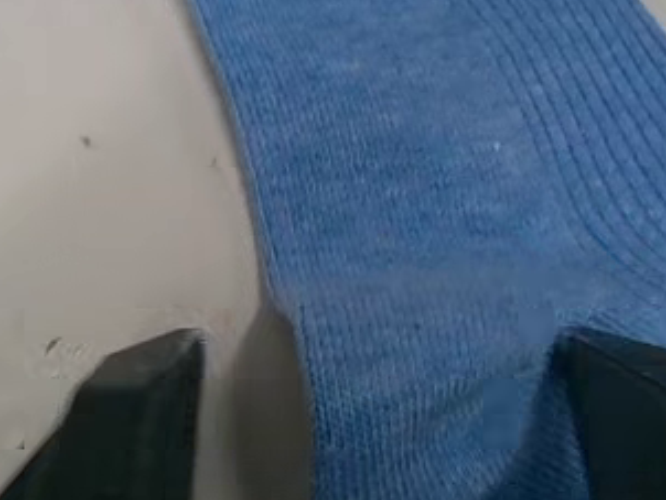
Operator: Where along the depth axis is the surface at 100,375, counting from the camera (centimetres)? A rough figure will do. Answer in JSON.
Robot: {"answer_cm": 8}
Operator: Between the surface at 362,468 and the surface at 435,60, what's closest to the camera? Answer in JSON.
Robot: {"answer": "surface at 362,468"}
Operator: Compute the depth of the surface at 120,87 in camera coordinates. Give it in centimetres. A rough figure will do. Answer in JSON.
Robot: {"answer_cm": 12}
Operator: depth of the surface at 364,390
Give it in centimetres. A rough figure will do. Answer in JSON.
Robot: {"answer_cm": 9}
